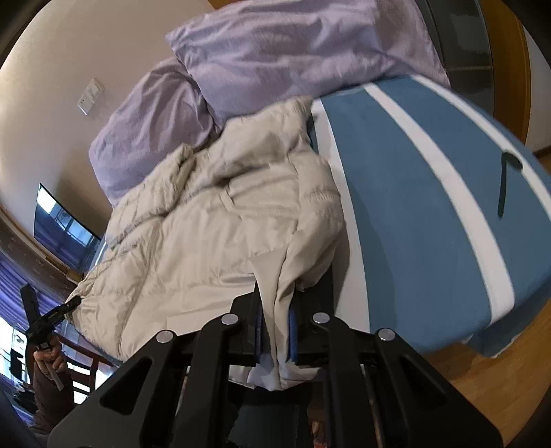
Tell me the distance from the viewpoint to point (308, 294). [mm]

98mm.

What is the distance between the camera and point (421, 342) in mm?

109mm.

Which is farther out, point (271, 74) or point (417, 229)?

Point (271, 74).

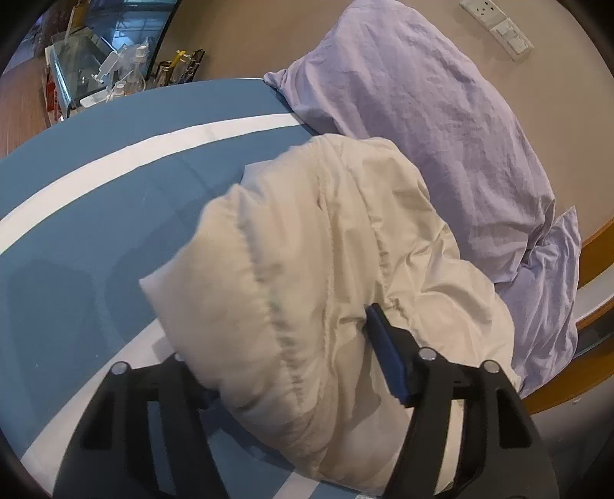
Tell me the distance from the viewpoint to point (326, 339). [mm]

100mm.

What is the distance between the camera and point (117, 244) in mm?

115mm.

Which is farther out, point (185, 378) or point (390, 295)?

Point (390, 295).

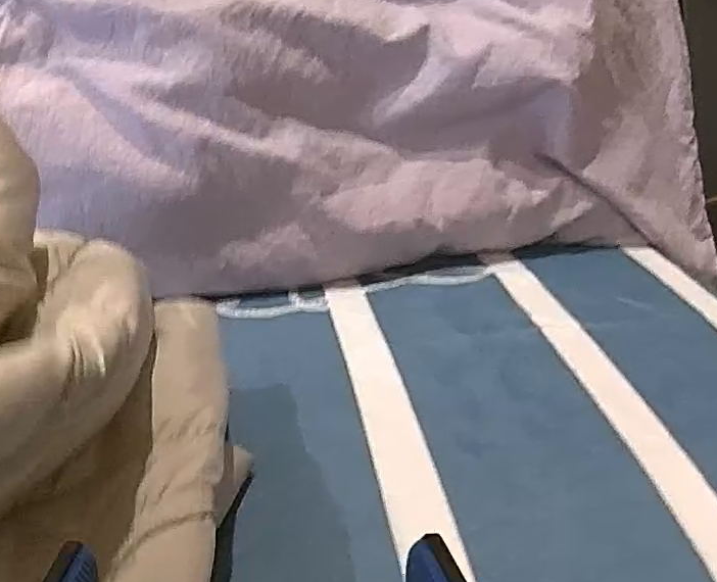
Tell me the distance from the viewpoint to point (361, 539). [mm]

256mm.

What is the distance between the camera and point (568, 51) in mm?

455mm.

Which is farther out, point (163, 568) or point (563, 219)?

Point (563, 219).

